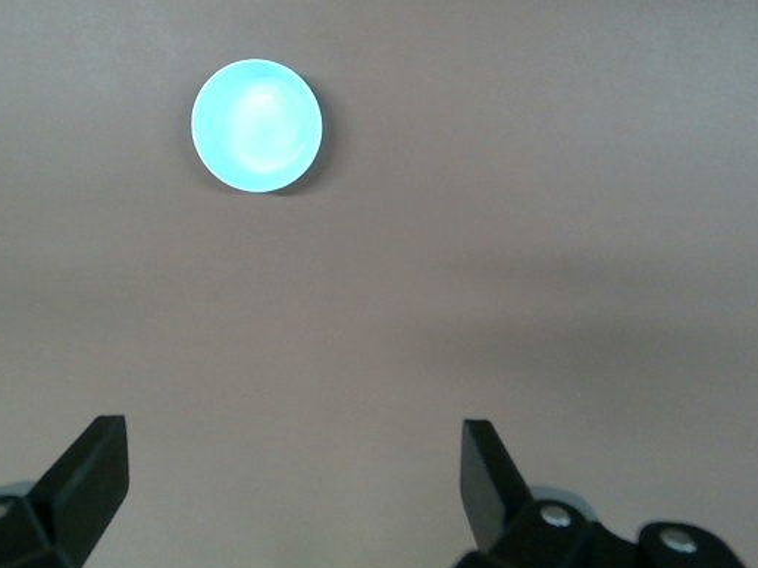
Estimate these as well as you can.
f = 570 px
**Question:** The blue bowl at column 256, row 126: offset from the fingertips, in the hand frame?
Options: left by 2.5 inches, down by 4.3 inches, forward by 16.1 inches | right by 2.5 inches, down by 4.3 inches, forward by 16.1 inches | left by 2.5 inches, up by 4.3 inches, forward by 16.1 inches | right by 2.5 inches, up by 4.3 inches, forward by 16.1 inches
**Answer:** left by 2.5 inches, up by 4.3 inches, forward by 16.1 inches

